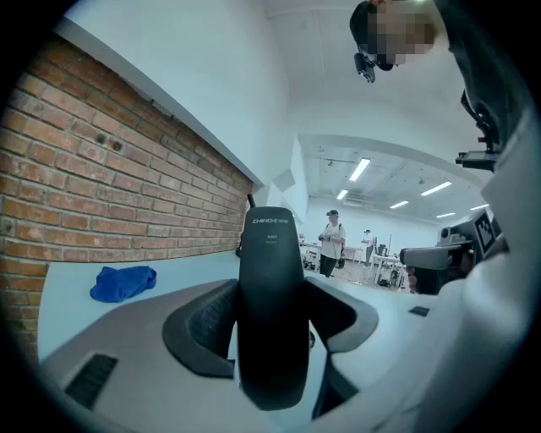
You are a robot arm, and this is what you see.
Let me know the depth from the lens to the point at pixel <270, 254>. 10.8 cm from the camera.
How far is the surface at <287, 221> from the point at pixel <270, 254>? 3.6 cm or so.
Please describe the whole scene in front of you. A bright indoor room has a brick wall on the left and white walls and ceiling elsewhere. A pale tabletop runs along the brick wall with a crumpled blue item on it, and a dark upright device fills the centre. People and desks are visible in the background, and another person leans in from the upper right.
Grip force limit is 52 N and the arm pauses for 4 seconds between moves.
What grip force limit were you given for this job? 52 N
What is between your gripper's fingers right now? A tall, dark device with rounded edges and pale lettering near its top is between the fingers.
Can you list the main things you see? Brick wall, blue cloth, dark device, table, people, ceiling lights
